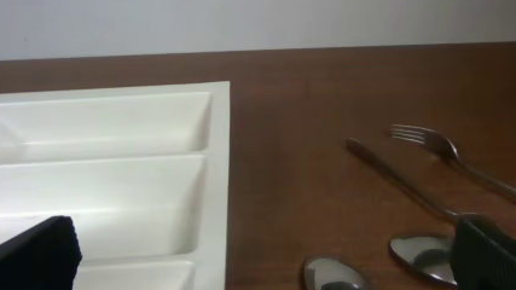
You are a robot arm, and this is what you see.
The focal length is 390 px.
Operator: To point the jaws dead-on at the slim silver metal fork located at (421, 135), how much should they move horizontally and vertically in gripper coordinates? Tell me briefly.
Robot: Go 6.6 inches right and 5.5 inches down.
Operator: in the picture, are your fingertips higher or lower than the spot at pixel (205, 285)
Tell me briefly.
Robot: The fingertips are higher in the picture.
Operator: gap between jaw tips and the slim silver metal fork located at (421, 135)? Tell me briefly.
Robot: 14.1 inches, roughly.
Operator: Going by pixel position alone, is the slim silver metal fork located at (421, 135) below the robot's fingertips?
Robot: No.
